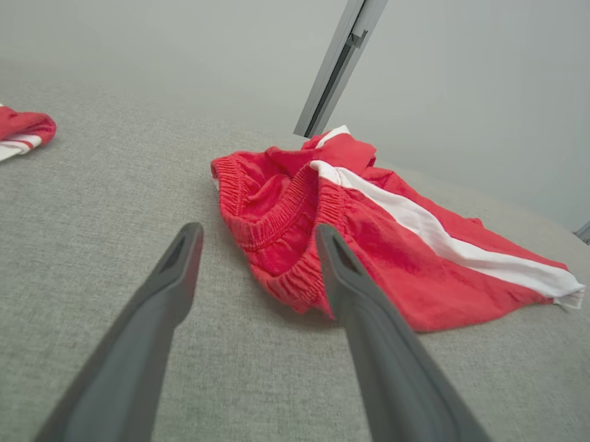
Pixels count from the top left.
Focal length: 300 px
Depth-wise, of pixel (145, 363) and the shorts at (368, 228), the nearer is pixel (145, 363).
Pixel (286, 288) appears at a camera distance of 16cm.
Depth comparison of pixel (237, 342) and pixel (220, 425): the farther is pixel (237, 342).
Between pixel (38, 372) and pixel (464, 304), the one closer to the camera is pixel (38, 372).
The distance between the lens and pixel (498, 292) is 26cm.
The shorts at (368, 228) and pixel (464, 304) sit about 10cm from each other.
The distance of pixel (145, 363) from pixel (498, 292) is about 28cm.
